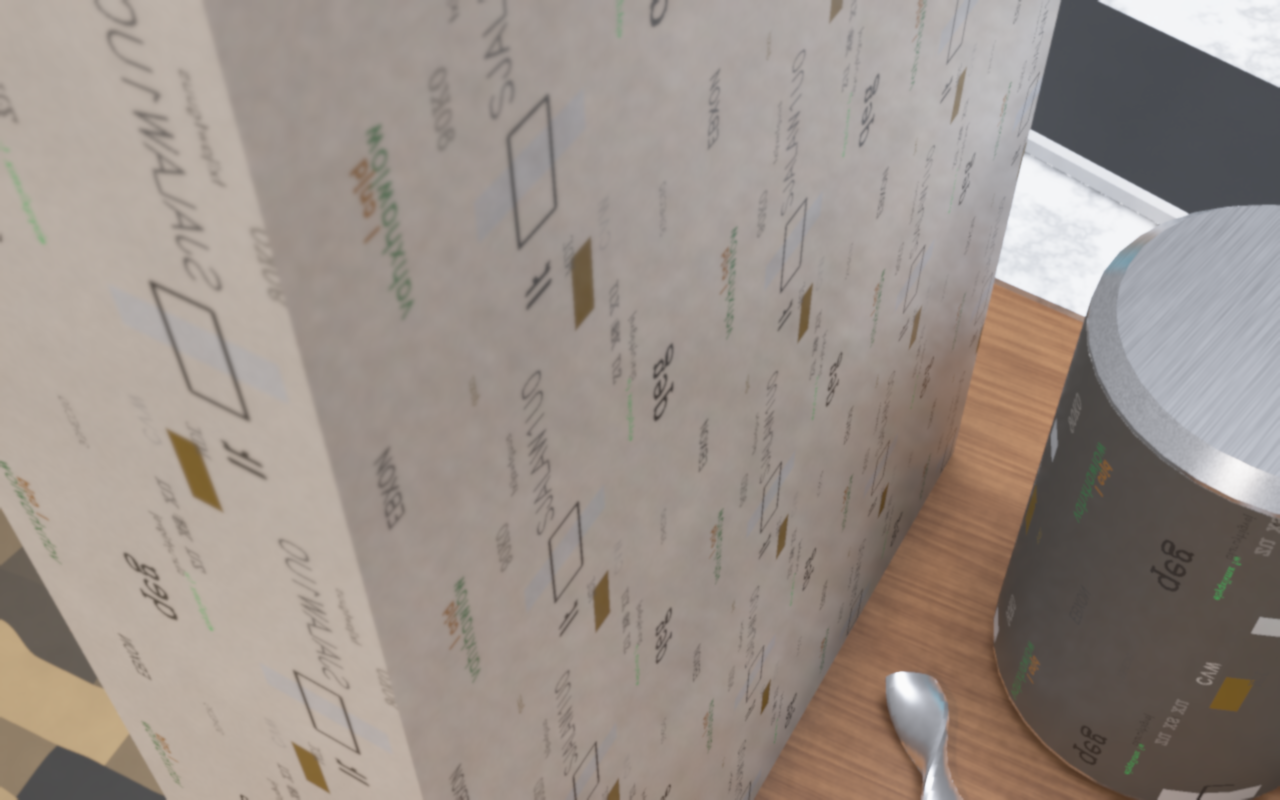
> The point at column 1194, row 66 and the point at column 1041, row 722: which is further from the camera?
point at column 1194, row 66
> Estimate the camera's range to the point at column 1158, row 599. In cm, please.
27.3
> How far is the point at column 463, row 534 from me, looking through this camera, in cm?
13.8
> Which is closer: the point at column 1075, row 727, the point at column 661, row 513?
point at column 661, row 513
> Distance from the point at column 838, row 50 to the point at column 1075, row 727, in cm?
18.7
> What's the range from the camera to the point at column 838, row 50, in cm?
17.8
